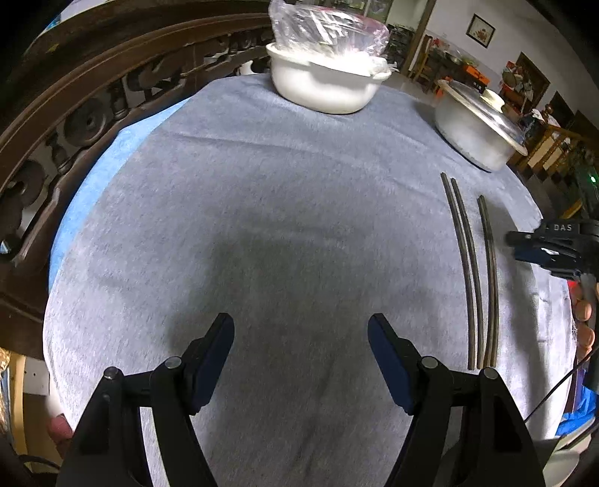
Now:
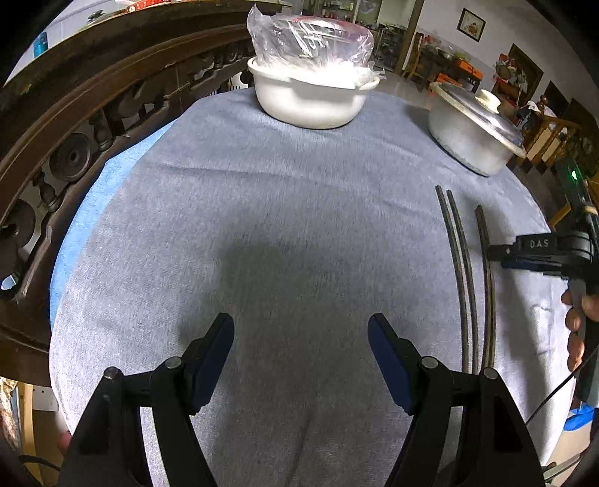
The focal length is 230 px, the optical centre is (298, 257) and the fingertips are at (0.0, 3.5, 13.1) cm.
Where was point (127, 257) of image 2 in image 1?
[138, 216]
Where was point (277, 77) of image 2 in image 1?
[296, 60]
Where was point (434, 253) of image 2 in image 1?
[440, 231]
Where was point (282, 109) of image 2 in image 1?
[298, 92]
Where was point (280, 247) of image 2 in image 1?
[296, 211]
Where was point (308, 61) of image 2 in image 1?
[327, 48]
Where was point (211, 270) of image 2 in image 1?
[227, 229]
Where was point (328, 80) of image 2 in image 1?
[345, 67]
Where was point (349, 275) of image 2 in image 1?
[362, 241]
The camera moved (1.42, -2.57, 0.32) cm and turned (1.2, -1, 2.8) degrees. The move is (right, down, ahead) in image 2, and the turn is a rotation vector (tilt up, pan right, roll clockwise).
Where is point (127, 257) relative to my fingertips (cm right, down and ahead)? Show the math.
In image 1: (138, 216)
Lens distortion: too large to triangulate
Depth ≈ 15.8 cm
Right of the camera ≈ -14.8 cm
Down from the camera ≈ 0.0 cm
From the fingertips = (right, down, depth) - fingertips = (-14.8, 0.0, 15.8) - (0.0, 3.5, 13.1) = (-14.8, -3.5, 2.7) cm
Between the fingers? no
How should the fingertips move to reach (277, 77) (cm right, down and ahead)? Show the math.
In image 1: (296, 60)
Lens distortion: too large to triangulate
Depth ≈ 19.8 cm
Right of the camera ≈ -2.4 cm
Down from the camera ≈ -20.0 cm
From the fingertips = (right, down, depth) - fingertips = (-2.4, -20.0, 19.8) - (0.0, 3.5, 13.1) = (-2.4, -23.5, 6.7) cm
Between the fingers? no
